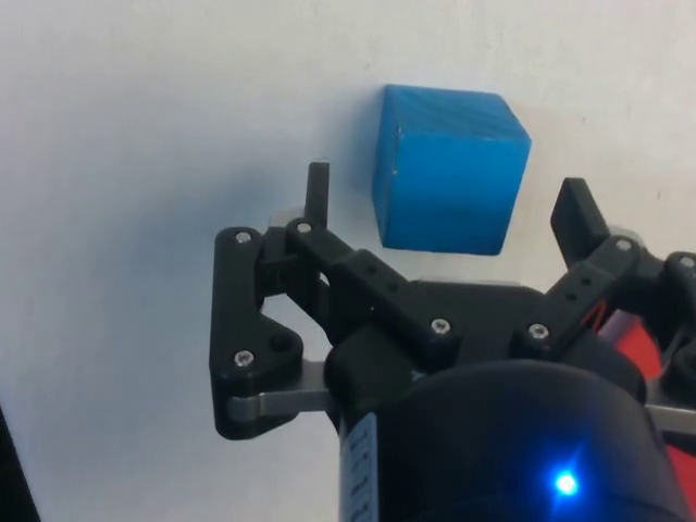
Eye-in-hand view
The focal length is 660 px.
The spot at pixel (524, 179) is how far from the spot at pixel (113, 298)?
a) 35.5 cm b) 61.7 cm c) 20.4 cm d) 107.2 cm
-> c
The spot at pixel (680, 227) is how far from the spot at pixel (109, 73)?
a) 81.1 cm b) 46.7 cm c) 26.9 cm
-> c
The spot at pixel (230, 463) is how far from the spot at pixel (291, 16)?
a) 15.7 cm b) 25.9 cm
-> b
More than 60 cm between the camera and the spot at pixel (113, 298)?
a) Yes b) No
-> b
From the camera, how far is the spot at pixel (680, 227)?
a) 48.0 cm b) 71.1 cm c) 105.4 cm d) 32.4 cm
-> d
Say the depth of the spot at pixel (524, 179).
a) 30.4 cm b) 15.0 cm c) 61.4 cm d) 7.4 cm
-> a
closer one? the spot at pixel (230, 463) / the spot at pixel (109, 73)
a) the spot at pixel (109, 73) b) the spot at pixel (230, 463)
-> a
